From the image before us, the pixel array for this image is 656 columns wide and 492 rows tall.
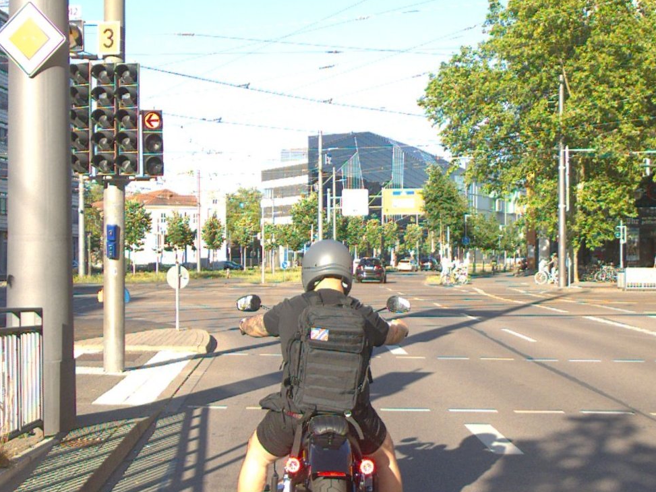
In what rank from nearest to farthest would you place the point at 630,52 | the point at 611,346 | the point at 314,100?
the point at 611,346
the point at 314,100
the point at 630,52

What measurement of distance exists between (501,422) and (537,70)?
6139 centimetres

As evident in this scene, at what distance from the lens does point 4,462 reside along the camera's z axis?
6858 mm

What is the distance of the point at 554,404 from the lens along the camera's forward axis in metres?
11.6

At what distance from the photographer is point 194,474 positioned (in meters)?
7.71

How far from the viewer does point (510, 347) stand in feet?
62.2

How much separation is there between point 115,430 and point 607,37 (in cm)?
5613

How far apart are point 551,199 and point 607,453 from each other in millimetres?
58199

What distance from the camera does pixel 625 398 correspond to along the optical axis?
1223 centimetres

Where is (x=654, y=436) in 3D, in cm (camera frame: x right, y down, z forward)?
(287, 160, 960)

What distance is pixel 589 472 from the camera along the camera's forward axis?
7.97 m

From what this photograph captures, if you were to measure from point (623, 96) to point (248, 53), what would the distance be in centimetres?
4003

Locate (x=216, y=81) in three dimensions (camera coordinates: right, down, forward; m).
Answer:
(-3.20, -4.47, 31.02)

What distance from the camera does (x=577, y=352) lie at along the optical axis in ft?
59.9

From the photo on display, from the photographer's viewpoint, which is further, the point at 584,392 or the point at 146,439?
the point at 584,392

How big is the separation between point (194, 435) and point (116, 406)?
5.83 feet

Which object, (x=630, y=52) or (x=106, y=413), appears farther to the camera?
(x=630, y=52)

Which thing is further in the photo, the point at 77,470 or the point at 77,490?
the point at 77,470

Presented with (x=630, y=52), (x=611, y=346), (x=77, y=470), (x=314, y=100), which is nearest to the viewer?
(x=77, y=470)

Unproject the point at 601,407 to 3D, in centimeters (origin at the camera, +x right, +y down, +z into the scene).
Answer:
(287, 162, 1145)

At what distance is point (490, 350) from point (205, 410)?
332 inches

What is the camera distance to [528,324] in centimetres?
2485

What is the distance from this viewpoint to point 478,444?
354 inches
